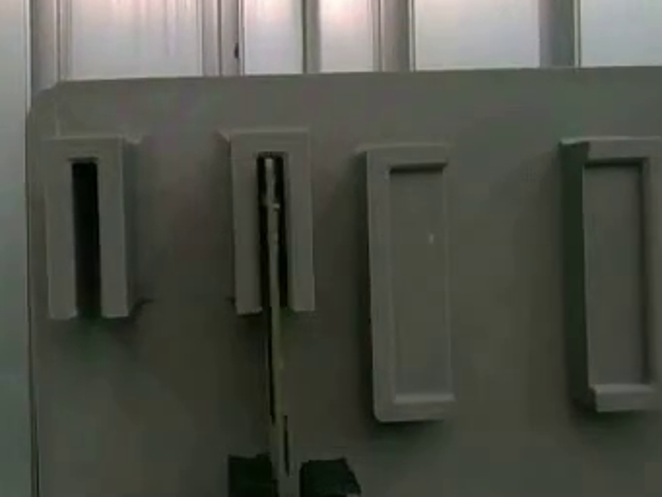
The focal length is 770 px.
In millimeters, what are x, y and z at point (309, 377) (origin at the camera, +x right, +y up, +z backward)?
(-5, -28, -174)

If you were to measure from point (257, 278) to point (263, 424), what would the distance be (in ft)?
0.122

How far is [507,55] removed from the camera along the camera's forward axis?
18.4 cm

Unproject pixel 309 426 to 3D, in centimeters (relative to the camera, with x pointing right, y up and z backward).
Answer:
(-0.5, -3.9, -17.5)

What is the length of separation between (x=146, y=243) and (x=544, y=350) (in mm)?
92

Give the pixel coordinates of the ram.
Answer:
(274, 301)

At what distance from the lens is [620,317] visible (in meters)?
0.174

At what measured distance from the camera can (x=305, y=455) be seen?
174 millimetres

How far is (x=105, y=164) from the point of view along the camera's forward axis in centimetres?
14.3

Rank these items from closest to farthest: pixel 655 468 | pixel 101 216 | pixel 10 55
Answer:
pixel 101 216, pixel 10 55, pixel 655 468

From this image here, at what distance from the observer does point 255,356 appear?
17.2cm

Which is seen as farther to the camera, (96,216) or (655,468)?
(655,468)

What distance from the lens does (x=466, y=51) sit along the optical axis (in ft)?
0.599

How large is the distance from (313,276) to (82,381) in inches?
2.29

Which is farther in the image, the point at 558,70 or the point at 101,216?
the point at 558,70

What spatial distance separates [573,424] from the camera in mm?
184

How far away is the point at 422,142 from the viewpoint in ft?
0.566

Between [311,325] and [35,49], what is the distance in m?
0.090
